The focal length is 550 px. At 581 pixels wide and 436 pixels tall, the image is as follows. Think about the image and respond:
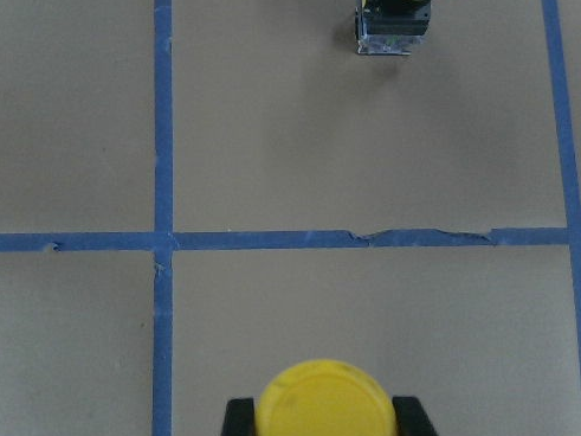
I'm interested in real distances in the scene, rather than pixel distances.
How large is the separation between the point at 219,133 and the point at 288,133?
0.129 ft

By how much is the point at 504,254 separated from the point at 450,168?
58 millimetres

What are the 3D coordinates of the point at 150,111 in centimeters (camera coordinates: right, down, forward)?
(-7.9, -6.0, 31.3)

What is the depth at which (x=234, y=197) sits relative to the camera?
0.310 meters

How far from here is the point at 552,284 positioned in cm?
31.7

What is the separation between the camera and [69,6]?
318 millimetres

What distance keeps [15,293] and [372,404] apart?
8.84 inches

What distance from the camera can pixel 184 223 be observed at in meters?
0.305

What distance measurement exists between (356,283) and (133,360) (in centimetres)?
12.9

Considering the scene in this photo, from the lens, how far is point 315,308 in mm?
304

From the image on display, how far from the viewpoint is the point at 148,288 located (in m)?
0.299

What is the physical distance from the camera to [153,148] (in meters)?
0.310

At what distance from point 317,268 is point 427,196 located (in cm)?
7.6

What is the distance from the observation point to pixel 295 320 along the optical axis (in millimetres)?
303

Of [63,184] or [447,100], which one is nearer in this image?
[63,184]

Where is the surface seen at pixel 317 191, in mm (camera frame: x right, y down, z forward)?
(15, -15, 314)

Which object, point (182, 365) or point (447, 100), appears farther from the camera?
point (447, 100)

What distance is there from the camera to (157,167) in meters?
0.309

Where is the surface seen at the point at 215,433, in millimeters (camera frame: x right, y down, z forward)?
(-40, 115, 291)

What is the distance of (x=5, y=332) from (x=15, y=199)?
72 mm

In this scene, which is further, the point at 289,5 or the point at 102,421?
the point at 289,5
